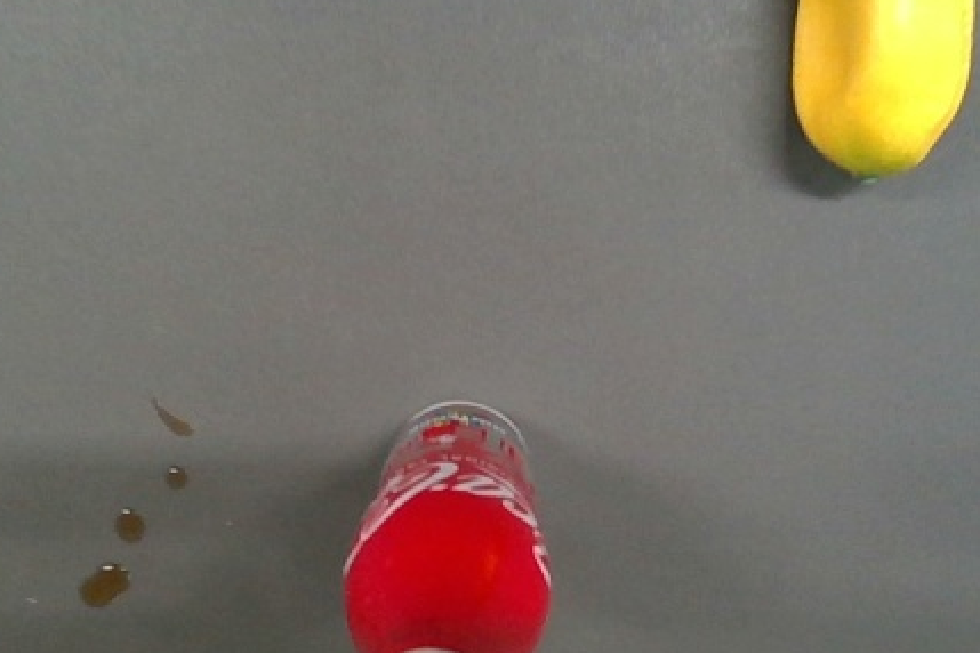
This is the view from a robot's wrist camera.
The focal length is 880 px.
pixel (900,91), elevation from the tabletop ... 0.044 metres.
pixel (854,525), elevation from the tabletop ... 0.000 metres.
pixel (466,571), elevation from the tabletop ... 0.135 metres.
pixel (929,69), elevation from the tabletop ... 0.046 metres.
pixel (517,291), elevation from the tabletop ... 0.000 metres.
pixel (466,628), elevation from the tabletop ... 0.149 metres.
